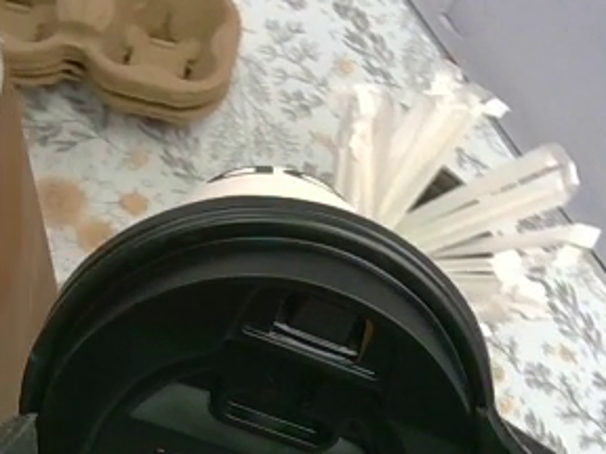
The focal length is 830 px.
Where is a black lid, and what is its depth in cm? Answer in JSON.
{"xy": [253, 394], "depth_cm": 13.9}
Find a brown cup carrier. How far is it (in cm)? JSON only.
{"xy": [150, 34], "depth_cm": 61.5}
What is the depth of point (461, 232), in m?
0.48
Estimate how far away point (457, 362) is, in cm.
13.9
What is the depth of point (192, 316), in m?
0.13
